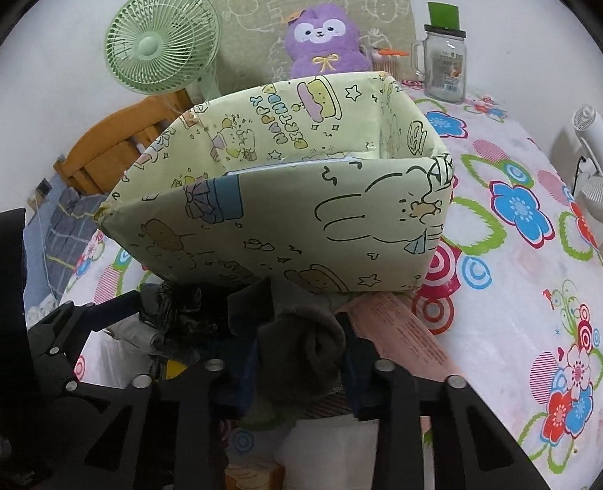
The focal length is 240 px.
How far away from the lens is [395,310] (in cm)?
13.6

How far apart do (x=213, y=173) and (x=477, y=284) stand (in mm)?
257

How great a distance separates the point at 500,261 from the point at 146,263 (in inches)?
10.02

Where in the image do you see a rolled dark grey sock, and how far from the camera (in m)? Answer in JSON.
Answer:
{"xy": [301, 355], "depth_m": 0.101}

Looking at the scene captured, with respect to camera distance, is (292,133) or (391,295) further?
(292,133)

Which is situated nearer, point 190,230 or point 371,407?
point 371,407

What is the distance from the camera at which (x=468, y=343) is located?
116 millimetres

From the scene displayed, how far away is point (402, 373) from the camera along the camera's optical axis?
7.0 centimetres

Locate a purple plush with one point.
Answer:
[325, 41]

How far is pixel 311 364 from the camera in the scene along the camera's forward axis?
0.098m

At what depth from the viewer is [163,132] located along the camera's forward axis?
17.4 cm

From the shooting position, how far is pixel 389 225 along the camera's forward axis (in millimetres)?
95

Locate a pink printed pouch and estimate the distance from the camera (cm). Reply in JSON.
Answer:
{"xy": [404, 331], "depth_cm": 12.6}

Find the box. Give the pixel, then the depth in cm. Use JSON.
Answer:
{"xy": [281, 208], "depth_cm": 9.3}

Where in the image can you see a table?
(519, 303)

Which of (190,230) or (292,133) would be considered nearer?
(190,230)

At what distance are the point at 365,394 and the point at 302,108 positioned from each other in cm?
21.4

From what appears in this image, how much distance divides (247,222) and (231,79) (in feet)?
1.850

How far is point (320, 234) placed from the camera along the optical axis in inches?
4.04

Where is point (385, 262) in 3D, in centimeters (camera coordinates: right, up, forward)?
(4.2, -0.8, 11.6)

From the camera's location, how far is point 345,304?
152mm

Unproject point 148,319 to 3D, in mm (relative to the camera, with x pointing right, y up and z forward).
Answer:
(-112, -53, 146)
